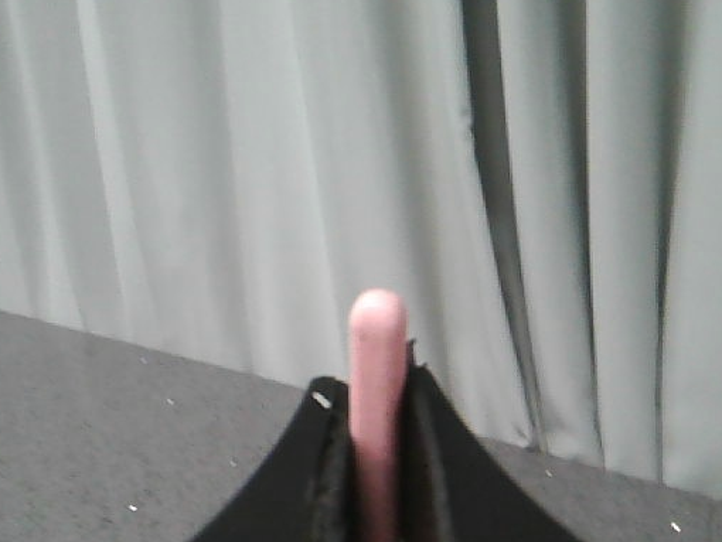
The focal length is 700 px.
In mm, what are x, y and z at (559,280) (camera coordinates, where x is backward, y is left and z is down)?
(-599, -170, 8)

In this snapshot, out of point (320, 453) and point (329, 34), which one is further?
point (329, 34)

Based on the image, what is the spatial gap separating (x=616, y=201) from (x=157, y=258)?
20.22 inches

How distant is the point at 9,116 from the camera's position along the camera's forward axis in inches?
34.63

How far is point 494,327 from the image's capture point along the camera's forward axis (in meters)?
0.64

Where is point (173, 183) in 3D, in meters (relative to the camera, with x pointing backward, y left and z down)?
(-0.760, 0.205, -0.096)

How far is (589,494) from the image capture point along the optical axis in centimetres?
61.7

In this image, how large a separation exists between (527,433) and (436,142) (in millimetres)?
288

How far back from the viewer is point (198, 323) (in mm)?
834

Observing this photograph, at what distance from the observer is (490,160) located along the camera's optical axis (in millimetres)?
596

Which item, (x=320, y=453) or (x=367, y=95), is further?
(x=367, y=95)

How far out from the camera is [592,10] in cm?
50.7

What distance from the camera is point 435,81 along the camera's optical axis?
59.6cm

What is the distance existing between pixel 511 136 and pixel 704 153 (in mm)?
142

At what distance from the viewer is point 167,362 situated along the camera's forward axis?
0.85 m

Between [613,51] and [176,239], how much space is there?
19.73 inches

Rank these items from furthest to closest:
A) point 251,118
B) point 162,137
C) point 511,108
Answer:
point 162,137 → point 251,118 → point 511,108

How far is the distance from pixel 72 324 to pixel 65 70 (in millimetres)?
348

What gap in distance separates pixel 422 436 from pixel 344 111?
566 mm

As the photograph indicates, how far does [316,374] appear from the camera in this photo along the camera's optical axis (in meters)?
0.78

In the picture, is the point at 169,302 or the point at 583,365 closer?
the point at 583,365

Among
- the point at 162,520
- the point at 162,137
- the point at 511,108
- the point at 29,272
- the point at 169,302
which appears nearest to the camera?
the point at 511,108

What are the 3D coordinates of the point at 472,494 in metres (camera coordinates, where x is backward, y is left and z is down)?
(-0.078, -0.012, 0.024)
